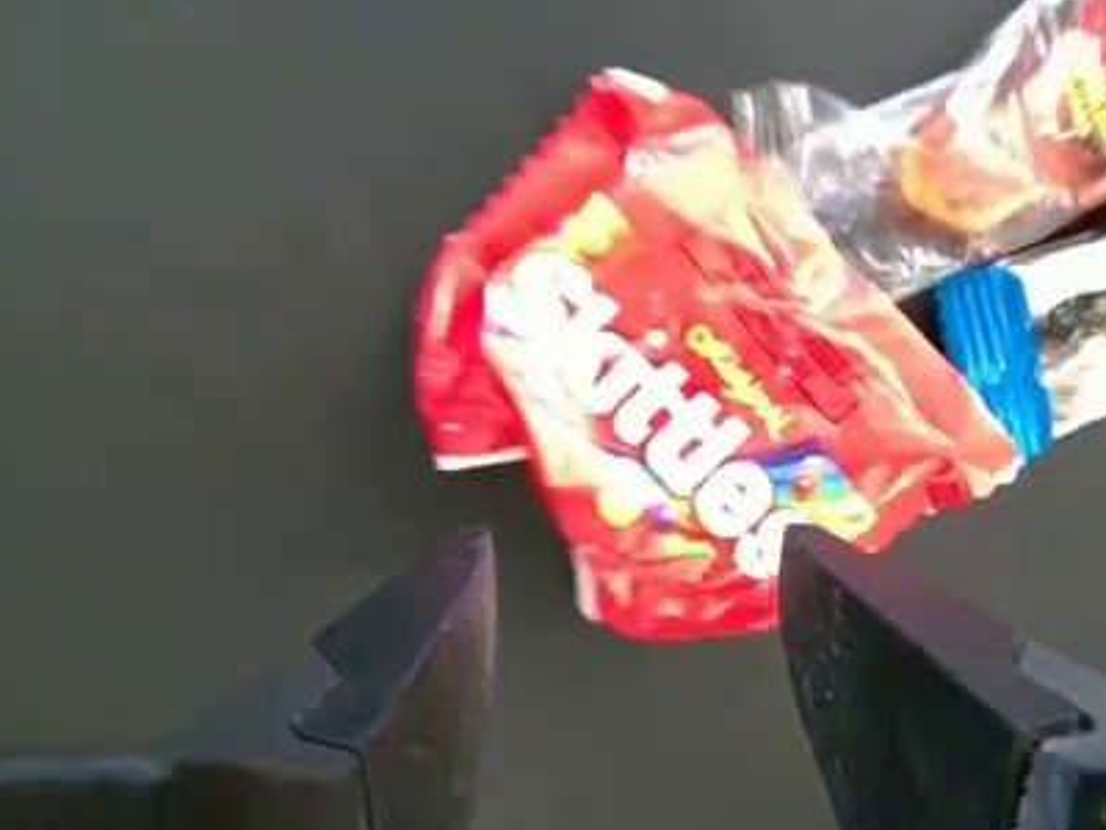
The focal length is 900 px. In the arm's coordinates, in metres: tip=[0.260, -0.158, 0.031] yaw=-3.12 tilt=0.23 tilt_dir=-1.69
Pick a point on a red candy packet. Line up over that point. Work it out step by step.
Red candy packet: at (653, 322)
Going straight down, the gripper lands at: (632, 517)
Offset right in the image ≈ 0.003 m
Offset up in the image ≈ 0.028 m
Image right, in the arm's axes = (cos(yaw), sin(yaw)) = (cos(-3.12), sin(-3.12)) = (-1.000, -0.022)
Image up, in the arm's axes = (-sin(yaw), cos(yaw)) = (0.022, -1.000)
Move = offset right · image right + offset up · image up = 0.003 · (-1.000, -0.022) + 0.028 · (0.022, -1.000) = (-0.002, -0.028) m
New position = tip + move = (0.260, -0.158) + (-0.002, -0.028) = (0.258, -0.186) m
Length of the move = √((-0.002)² + (-0.028)²) = 0.028 m
Lined up already (within 0.02 m)? 0.028 ≥ 0.02, so no
